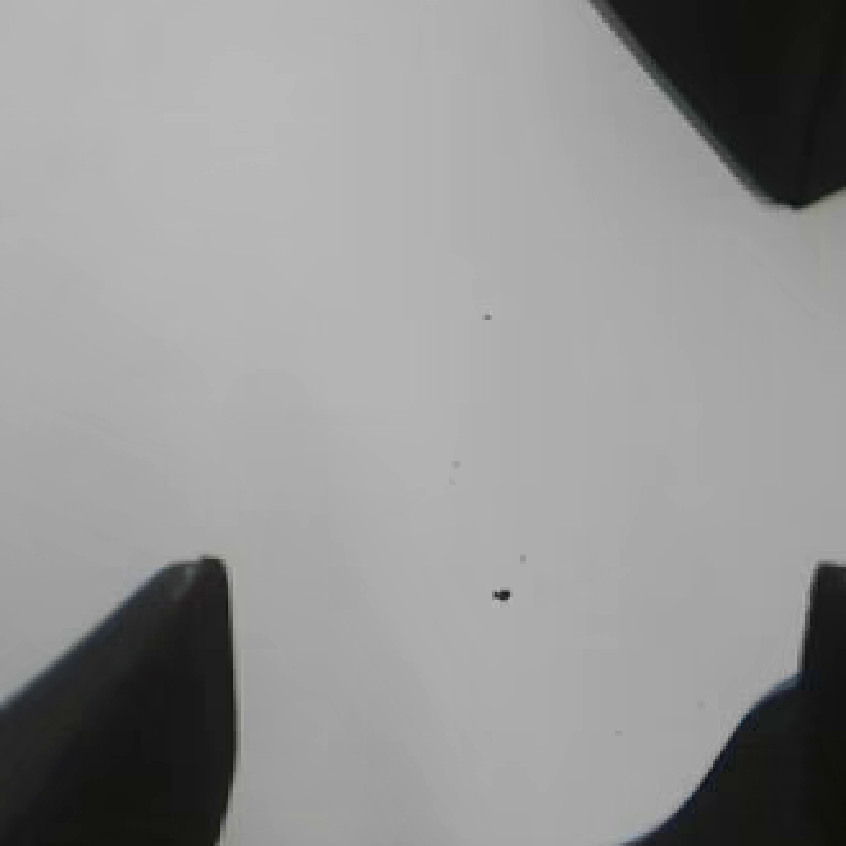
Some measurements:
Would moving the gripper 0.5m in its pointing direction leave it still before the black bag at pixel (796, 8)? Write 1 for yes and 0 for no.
0

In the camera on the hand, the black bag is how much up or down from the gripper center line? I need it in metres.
up 0.027m

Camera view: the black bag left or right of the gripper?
right

